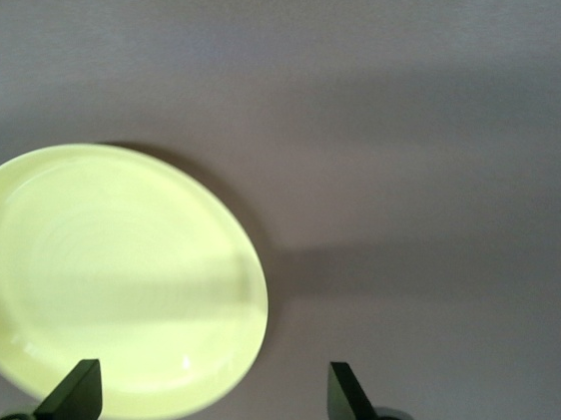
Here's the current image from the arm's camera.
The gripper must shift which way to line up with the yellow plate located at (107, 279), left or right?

I'm going with left.

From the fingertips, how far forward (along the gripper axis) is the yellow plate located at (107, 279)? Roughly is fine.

Approximately 7 cm.

